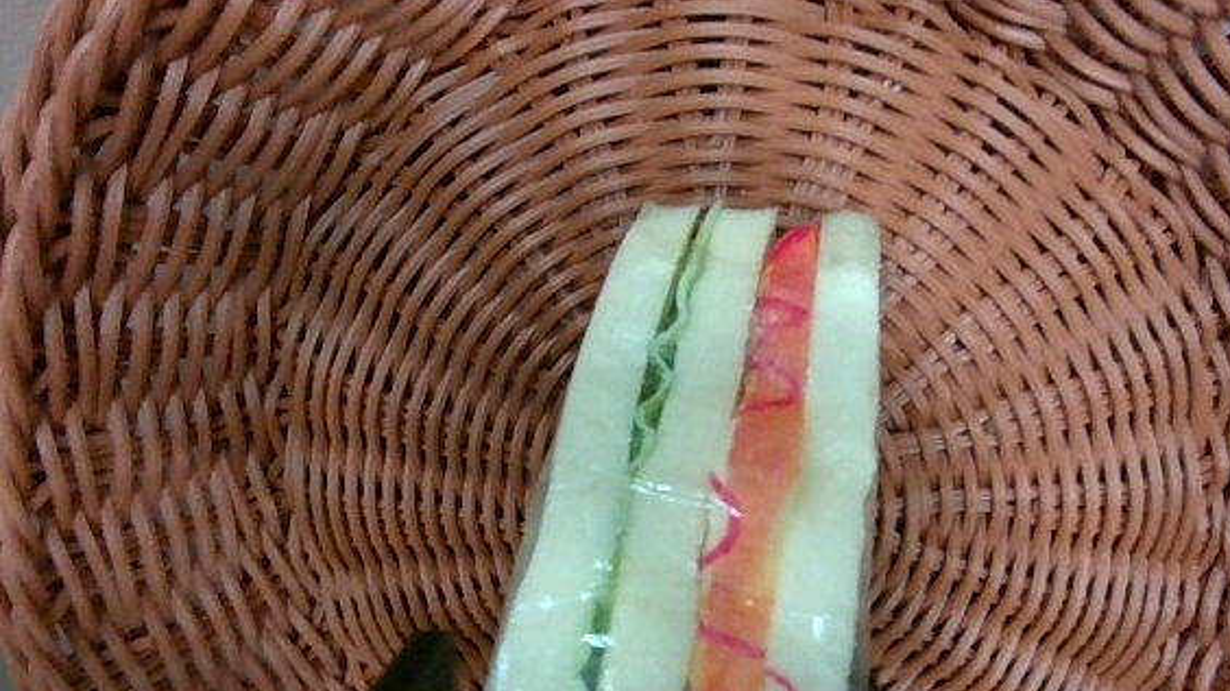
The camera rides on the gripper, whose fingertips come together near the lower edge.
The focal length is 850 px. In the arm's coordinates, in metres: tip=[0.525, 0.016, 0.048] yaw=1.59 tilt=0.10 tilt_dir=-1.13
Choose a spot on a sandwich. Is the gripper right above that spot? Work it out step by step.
Sandwich: at (698, 513)
Where the gripper would land: (641, 663)
Error right in the picture ≈ 0.014 m
Error up in the picture ≈ 0.041 m
Picture right, in the arm's axes = (cos(yaw), sin(yaw)) = (cos(1.59), sin(1.59)) = (-0.019, 1.000)
Picture up, in the arm's axes = (-sin(yaw), cos(yaw)) = (-1.000, -0.019)
Move = error right × picture right + error up × picture up = 0.014 × (-0.019, 1.000) + 0.041 × (-1.000, -0.019) = (-0.041, 0.013) m
New position = tip + move = (0.525, 0.016) + (-0.041, 0.013) = (0.484, 0.029) m
Distance to move = √((-0.041)² + 0.013²) = 0.043 m
Lined up (within 0.02 m)? 0.043 ≥ 0.02, so no
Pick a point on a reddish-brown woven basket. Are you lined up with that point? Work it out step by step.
Reddish-brown woven basket: at (262, 295)
Where the gripper would land: (641, 663)
Error right in the picture ≈ -0.090 m
Error up in the picture ≈ 0.069 m
Picture right, in the arm's axes = (cos(yaw), sin(yaw)) = (cos(1.59), sin(1.59)) = (-0.019, 1.000)
Picture up, in the arm's axes = (-sin(yaw), cos(yaw)) = (-1.000, -0.019)
Move = error right × picture right + error up × picture up = -0.090 × (-0.019, 1.000) + 0.069 × (-1.000, -0.019) = (-0.067, -0.091) m
New position = tip + move = (0.525, 0.016) + (-0.067, -0.091) = (0.458, -0.075) m
Distance to move = √((-0.067)² + (-0.091)²) = 0.113 m
Lined up (within 0.02 m)? 0.113 ≥ 0.02, so no
